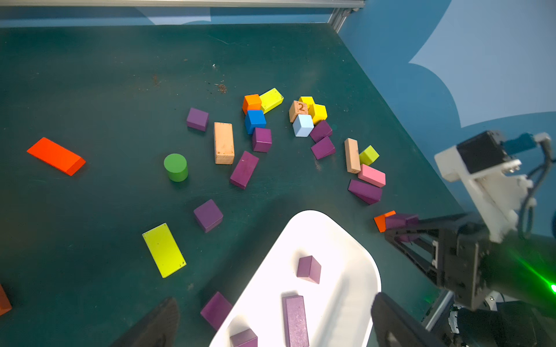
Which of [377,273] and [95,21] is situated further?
[95,21]

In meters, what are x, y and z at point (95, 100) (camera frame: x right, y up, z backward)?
(-0.272, 0.124, -0.296)

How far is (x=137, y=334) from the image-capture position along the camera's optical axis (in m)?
0.067

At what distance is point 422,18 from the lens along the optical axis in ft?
1.531

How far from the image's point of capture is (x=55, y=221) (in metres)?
0.233

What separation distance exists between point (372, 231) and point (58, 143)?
1.707ft

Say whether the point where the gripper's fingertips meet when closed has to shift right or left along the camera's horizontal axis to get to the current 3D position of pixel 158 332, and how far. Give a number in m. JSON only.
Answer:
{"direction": "left", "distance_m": 0.045}

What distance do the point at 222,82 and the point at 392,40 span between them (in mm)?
479

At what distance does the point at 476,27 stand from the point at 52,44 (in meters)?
0.781

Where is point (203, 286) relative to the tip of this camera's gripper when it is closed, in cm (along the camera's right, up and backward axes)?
(-9.5, -7.3, -16.6)

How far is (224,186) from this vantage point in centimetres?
31.7

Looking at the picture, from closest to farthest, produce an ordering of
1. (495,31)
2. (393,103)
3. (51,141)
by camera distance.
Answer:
(51,141) → (495,31) → (393,103)

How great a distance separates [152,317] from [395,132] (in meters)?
0.616

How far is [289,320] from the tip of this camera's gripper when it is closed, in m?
0.209

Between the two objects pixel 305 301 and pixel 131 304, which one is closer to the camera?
pixel 131 304

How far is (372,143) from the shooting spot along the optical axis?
1.565ft

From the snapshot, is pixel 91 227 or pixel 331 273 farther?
pixel 331 273

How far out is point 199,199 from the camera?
297 millimetres

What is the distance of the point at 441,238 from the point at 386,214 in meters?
0.196

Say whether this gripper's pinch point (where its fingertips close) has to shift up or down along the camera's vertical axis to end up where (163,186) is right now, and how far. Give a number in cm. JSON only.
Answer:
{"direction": "up", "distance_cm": 5.1}

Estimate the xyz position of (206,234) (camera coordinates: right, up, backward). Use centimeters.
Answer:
(-9.9, -6.4, -28.3)

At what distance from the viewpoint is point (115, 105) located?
0.304 meters

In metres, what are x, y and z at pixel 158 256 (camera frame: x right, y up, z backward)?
(-0.144, -0.080, -0.244)

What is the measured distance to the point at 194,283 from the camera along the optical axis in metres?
0.259

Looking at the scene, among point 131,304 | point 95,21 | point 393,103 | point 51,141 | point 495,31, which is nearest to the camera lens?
point 131,304

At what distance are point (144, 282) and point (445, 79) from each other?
0.709m

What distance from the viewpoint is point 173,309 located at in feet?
0.280
